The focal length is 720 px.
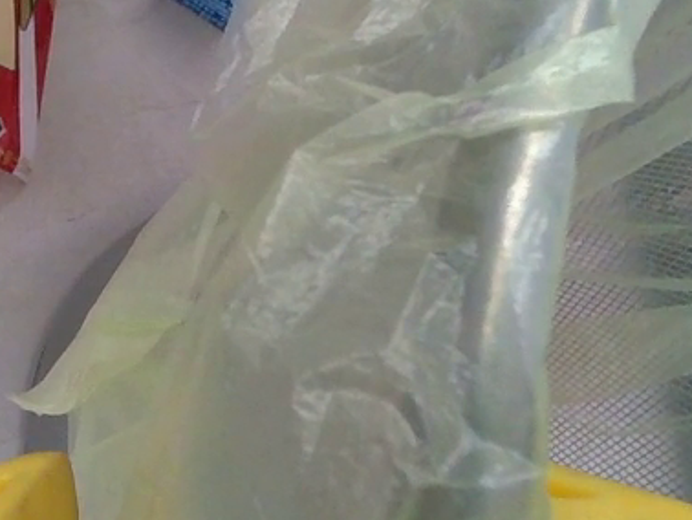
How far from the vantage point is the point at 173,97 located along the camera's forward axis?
13.52 inches

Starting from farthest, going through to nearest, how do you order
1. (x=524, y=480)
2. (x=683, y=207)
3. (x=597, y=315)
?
(x=597, y=315) → (x=683, y=207) → (x=524, y=480)

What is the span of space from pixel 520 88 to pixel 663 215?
0.726 feet

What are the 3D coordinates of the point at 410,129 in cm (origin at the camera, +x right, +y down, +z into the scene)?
(0.7, -1.4, 7.8)

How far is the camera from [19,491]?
75 mm

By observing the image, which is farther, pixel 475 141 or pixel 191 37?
pixel 191 37

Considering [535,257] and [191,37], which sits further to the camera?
[191,37]

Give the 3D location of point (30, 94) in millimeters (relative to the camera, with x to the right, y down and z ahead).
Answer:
(-115, -60, 247)

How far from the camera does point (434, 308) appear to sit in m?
0.071

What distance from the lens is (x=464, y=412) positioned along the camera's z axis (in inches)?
2.65

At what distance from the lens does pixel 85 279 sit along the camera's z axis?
1.015 feet

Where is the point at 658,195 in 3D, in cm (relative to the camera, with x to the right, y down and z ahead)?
(11.2, -2.4, 27.3)

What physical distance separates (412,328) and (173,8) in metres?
0.322

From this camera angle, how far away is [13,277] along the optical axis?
292 mm

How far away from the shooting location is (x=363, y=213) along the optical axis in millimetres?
77

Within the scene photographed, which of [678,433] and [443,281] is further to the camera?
[678,433]

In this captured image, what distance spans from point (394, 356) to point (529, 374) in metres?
0.012

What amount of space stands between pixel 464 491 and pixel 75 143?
0.290 meters

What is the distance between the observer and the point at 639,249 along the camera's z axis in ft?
0.925

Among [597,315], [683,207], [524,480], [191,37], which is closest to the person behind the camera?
[524,480]

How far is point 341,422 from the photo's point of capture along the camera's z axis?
0.234 feet

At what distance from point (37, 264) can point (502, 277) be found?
0.273 meters
